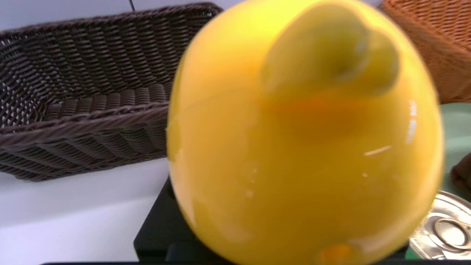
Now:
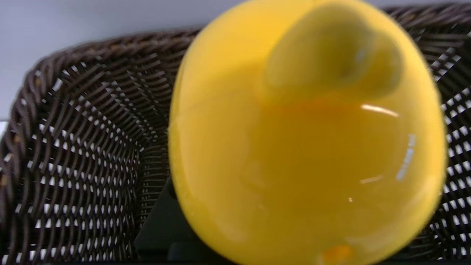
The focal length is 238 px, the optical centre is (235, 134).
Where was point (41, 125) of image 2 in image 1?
out of view
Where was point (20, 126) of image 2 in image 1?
out of view
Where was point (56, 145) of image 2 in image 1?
out of view
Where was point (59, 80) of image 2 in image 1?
out of view
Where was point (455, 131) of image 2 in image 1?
hidden
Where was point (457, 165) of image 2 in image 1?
hidden
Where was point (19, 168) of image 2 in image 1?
out of view
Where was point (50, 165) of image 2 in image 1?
out of view
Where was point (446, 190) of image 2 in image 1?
hidden
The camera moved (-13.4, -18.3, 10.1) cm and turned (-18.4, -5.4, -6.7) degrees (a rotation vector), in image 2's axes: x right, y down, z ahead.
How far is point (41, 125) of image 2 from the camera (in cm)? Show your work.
Same point in image 1: out of view, so can't triangulate
Depth by eye: about 14.3 cm
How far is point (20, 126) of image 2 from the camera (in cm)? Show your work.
Same point in image 1: out of view, so can't triangulate
Depth by eye: about 13.3 cm
